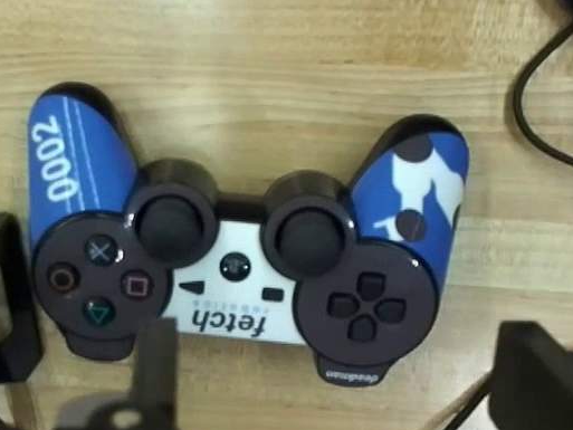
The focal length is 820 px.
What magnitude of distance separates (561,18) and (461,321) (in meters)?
0.114

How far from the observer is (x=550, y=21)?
0.305 m

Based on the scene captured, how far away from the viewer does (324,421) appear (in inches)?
13.02

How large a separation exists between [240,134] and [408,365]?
0.369ft

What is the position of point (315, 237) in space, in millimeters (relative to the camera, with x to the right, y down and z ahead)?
(9, 7, 260)

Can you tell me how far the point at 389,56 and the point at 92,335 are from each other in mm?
145

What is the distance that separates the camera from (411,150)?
0.270m

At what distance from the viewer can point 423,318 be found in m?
0.269

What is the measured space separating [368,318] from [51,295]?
0.347 ft

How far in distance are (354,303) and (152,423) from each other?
0.157 m

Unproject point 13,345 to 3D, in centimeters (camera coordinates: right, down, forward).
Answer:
(-10.7, 5.1, 30.9)

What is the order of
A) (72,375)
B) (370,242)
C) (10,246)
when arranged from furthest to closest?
(72,375) → (10,246) → (370,242)

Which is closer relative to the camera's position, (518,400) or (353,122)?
(518,400)

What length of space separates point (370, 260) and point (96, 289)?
9.0 centimetres

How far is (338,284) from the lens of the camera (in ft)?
0.879

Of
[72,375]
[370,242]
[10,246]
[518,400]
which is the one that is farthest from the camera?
[72,375]

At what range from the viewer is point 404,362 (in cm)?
32.7

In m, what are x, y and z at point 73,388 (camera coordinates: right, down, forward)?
(-0.087, 0.071, 0.324)

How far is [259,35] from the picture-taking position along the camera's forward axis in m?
0.301

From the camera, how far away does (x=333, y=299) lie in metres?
0.268

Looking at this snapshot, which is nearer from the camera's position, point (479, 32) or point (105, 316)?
point (105, 316)

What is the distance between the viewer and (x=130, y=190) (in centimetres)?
26.7
